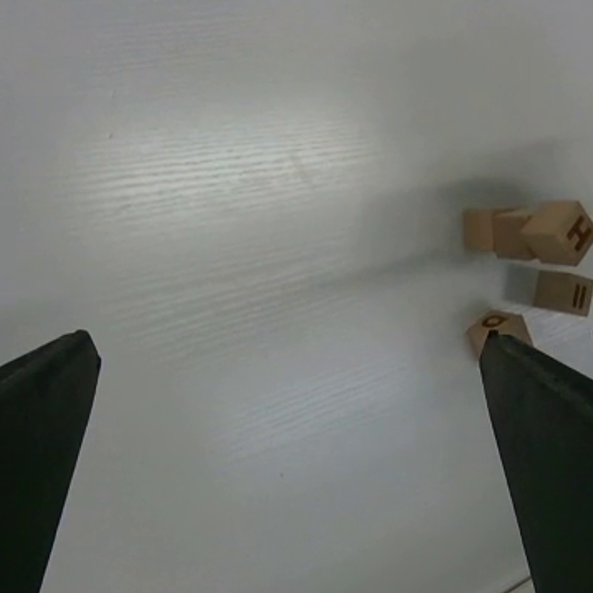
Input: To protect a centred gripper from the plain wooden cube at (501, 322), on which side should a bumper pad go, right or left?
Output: right
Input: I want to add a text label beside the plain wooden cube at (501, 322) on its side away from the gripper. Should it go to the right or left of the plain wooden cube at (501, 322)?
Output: right
